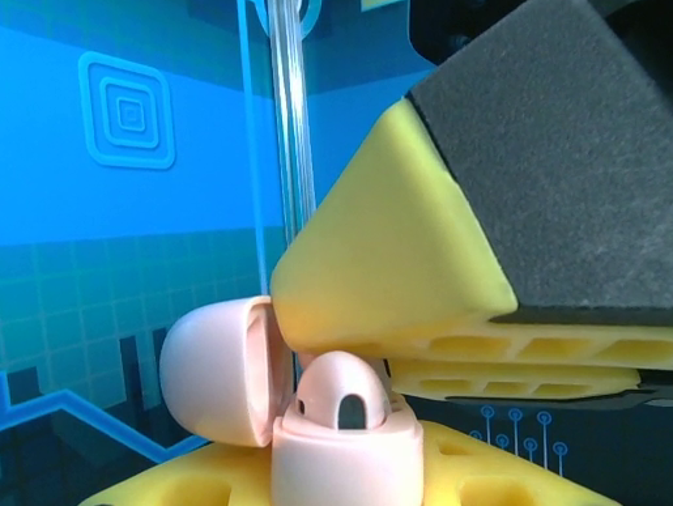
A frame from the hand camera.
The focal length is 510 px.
estimated depth of the spot at <290, 170>: 30.4 inches
the spot at <144, 345> camera distance: 22.0 inches
camera depth of the spot at <514, 110>: 2.7 inches
the spot at <144, 345> to the spot at <101, 55> straight line: 12.2 inches
